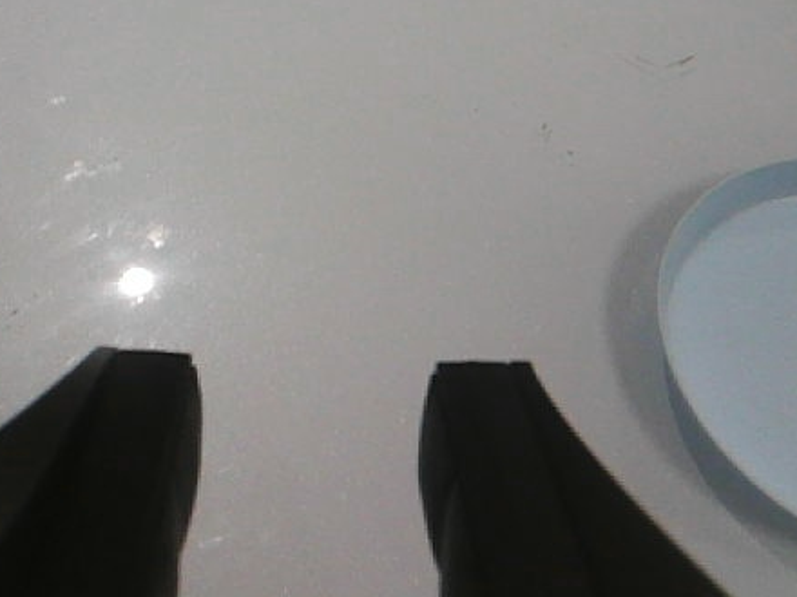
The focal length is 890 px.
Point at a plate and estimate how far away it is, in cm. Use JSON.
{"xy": [781, 263], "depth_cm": 41.6}
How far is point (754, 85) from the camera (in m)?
0.475
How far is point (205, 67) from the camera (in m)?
0.484
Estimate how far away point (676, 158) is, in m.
0.451
